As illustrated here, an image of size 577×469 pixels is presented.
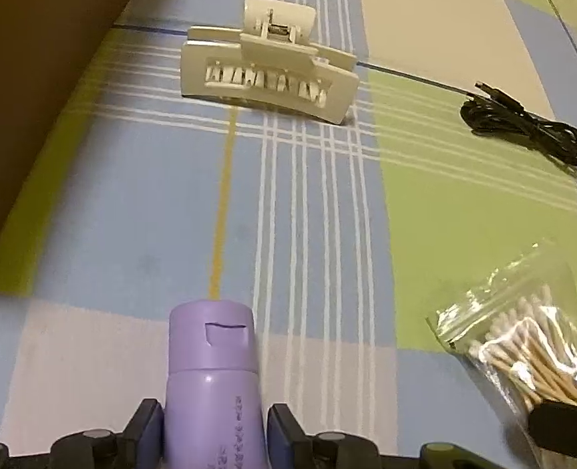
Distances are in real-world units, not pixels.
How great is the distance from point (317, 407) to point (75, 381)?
0.09 m

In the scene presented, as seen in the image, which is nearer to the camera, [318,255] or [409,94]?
[318,255]

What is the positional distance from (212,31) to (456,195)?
0.14 m

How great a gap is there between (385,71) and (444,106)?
0.04m

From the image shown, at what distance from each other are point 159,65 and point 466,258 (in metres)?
0.18

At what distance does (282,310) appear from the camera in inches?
7.54

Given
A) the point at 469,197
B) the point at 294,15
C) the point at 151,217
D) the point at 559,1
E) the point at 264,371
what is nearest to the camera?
the point at 264,371

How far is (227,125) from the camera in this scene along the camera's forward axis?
0.23 m

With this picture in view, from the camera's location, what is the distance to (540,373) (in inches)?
7.01

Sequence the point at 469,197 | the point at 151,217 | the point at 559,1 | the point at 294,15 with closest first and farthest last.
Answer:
1. the point at 151,217
2. the point at 294,15
3. the point at 469,197
4. the point at 559,1

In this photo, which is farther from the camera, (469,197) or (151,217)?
(469,197)

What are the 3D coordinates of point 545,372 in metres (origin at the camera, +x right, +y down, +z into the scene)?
(0.106, 0.052, 0.178)

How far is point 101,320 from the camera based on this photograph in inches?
6.73

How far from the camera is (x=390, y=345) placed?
7.66 inches

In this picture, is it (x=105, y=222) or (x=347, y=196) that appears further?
(x=347, y=196)

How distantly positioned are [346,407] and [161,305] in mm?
79

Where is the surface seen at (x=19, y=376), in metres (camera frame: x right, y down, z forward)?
(-0.094, 0.049, 0.152)

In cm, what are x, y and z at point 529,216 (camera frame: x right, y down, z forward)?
(13.6, -1.3, 25.7)

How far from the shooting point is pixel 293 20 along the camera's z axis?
0.22 metres

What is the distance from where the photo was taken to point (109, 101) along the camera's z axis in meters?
0.23

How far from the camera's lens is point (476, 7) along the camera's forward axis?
368mm

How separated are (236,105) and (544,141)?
194mm

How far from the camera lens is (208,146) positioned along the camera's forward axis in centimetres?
22.6
